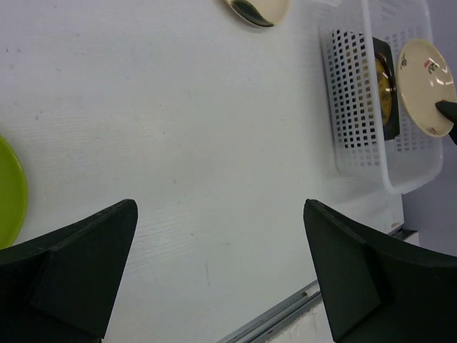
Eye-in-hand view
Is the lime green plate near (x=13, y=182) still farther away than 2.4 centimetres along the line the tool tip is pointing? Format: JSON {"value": true}
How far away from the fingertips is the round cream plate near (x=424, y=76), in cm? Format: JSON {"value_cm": 44.6}
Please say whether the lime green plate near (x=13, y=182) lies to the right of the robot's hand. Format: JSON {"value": false}
